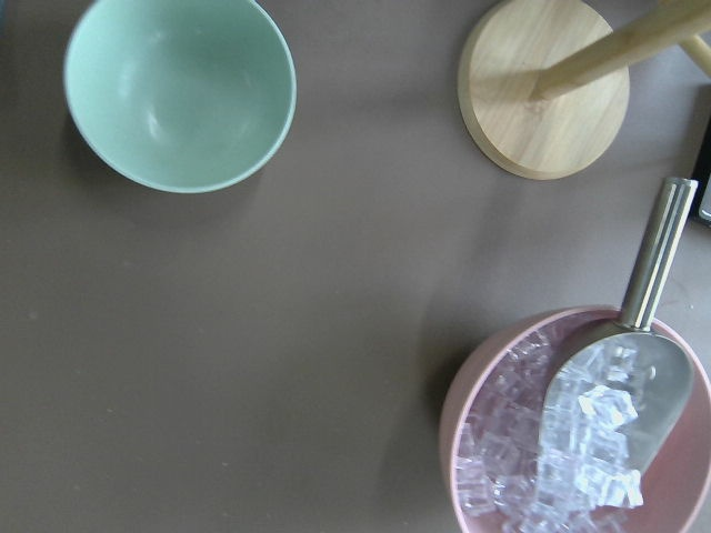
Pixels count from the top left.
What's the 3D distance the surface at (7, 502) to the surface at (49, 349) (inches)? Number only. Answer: 3.7
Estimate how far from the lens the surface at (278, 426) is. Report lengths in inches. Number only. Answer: 13.0
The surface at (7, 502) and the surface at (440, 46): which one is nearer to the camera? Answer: surface at (7, 502)
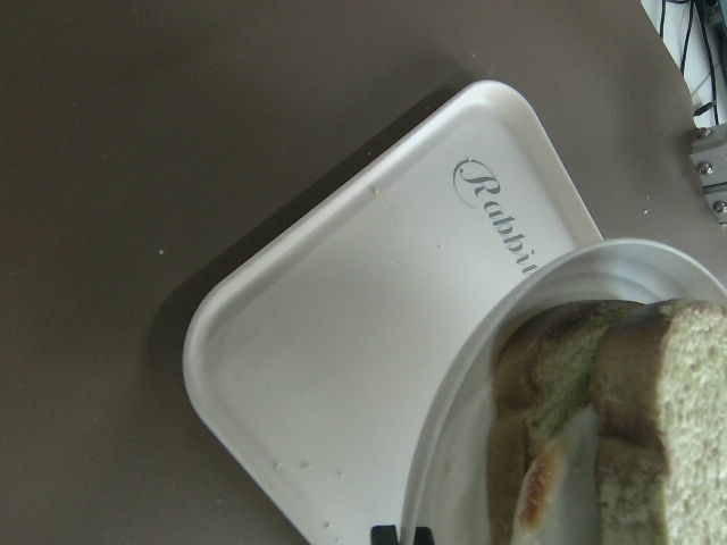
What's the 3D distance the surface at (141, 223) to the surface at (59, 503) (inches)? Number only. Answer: 3.8
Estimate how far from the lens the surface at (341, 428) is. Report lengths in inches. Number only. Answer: 8.8
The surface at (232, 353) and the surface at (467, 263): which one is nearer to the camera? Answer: surface at (232, 353)
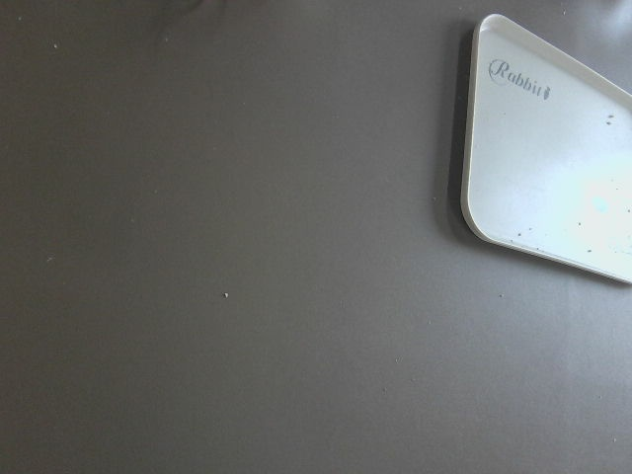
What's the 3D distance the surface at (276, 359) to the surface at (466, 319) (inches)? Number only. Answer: 6.7
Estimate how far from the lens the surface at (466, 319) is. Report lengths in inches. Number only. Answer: 15.0
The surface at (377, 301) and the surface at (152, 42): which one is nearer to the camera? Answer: surface at (152, 42)
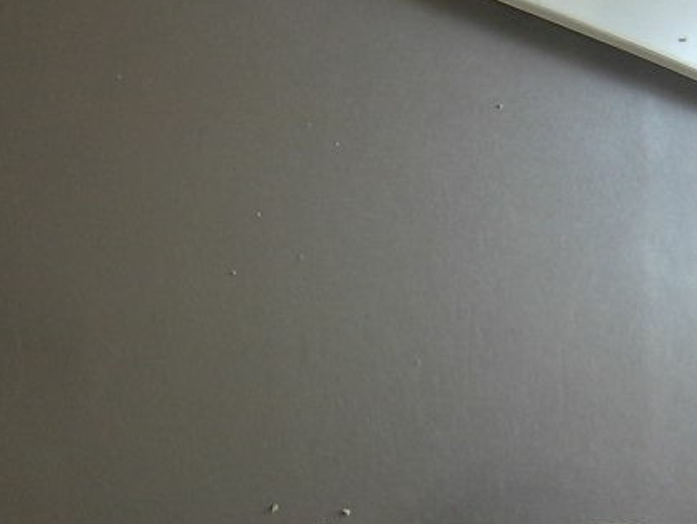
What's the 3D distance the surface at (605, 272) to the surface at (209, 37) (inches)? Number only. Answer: 8.1
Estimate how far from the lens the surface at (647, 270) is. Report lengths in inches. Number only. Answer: 14.7
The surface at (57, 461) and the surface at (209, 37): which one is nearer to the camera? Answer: surface at (57, 461)
